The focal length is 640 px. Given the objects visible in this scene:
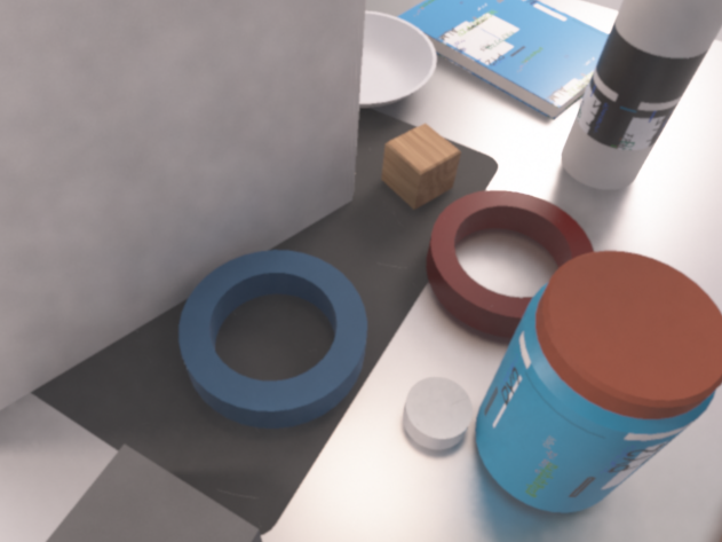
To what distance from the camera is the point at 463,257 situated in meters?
0.448

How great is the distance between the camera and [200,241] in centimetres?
38.6

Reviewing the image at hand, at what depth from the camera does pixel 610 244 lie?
461 mm

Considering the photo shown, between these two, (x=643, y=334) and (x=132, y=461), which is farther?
(x=132, y=461)

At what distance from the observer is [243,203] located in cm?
39.0

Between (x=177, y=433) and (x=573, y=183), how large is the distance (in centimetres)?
33.9

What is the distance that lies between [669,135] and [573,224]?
16.4 centimetres

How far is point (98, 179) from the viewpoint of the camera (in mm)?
303

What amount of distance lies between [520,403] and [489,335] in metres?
0.121

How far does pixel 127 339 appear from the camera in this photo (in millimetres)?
393

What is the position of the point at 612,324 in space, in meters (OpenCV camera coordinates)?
(0.101, 0.022, 0.262)

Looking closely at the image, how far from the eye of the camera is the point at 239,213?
0.394 m

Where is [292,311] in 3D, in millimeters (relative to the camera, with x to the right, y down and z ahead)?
(-45, 26, 413)

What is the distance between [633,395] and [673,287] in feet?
0.192

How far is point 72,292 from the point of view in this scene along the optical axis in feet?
1.115

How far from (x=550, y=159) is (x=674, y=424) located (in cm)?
29.4

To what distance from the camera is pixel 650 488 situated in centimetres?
35.8

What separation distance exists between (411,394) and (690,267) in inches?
9.00

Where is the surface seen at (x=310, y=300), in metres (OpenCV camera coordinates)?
(-0.033, 0.020, 0.416)
